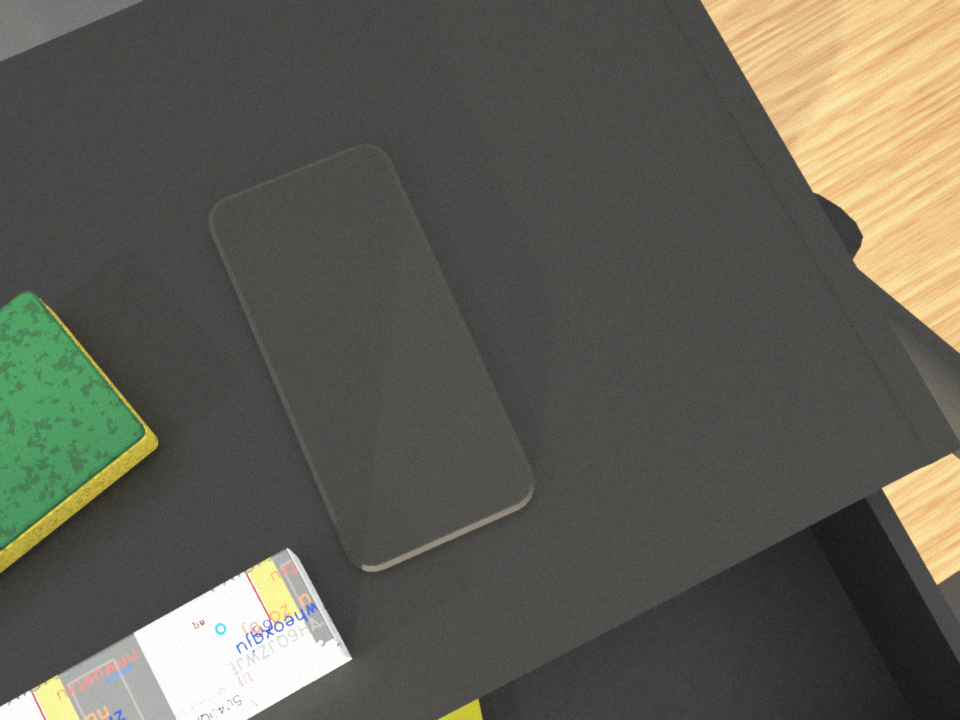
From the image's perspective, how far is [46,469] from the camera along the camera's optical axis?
1.550ft

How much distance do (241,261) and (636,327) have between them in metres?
0.156

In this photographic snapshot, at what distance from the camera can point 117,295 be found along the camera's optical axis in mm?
519

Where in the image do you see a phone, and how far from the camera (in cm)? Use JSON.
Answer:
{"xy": [371, 357], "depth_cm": 50.8}

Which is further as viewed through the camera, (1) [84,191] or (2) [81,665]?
(1) [84,191]

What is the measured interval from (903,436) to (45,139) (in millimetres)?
358

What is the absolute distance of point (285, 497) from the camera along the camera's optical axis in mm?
503

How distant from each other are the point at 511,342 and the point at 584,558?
8.8cm

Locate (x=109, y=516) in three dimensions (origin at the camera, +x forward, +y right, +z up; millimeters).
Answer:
(499, -139, -59)

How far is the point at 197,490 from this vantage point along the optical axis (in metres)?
0.503

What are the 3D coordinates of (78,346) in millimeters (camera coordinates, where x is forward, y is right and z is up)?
(487, -147, 5)

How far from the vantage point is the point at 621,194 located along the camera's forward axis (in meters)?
0.536

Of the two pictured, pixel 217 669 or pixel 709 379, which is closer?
pixel 217 669

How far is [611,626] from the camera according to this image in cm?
49.6

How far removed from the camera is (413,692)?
1.602 feet

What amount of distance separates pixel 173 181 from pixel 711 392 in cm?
22.8

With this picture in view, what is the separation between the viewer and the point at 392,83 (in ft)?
1.784
